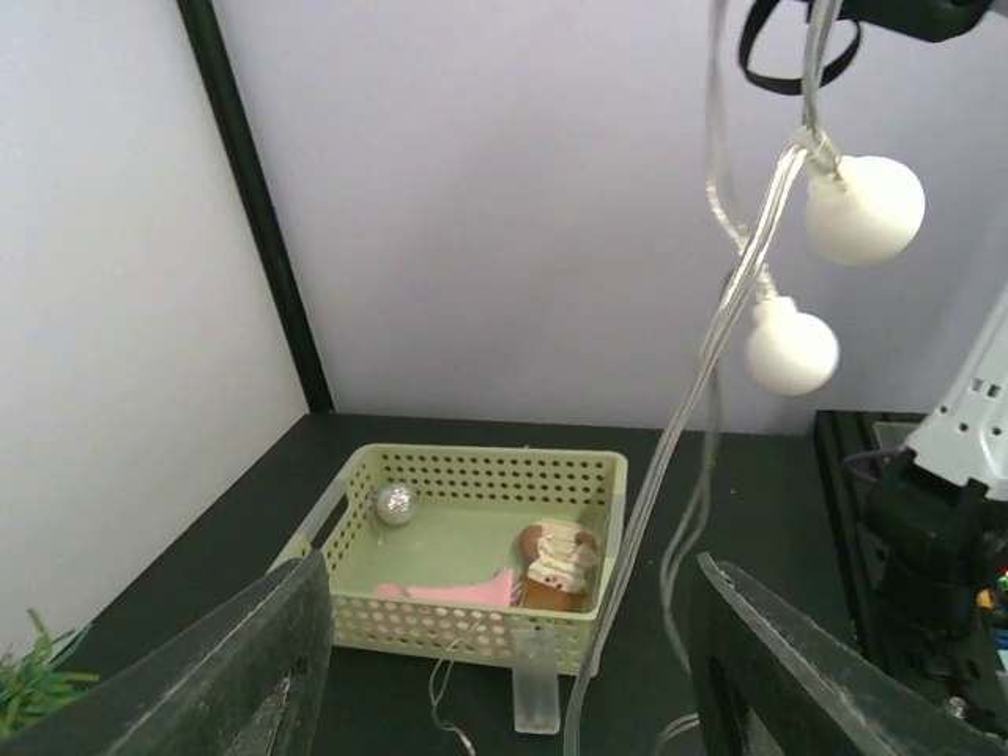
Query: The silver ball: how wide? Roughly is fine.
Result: 2 inches wide.
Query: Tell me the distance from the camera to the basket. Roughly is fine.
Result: I'd estimate 27 inches.
